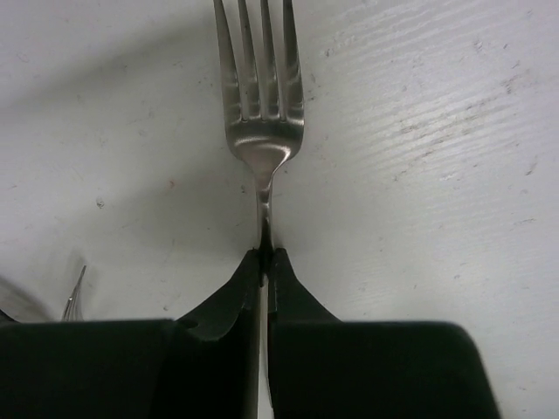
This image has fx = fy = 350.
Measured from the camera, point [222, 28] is 9.9 cm away.
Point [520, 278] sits 15.5 cm from the camera.
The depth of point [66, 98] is 11.3 cm.
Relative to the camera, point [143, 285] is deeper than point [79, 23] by 6.1 cm.
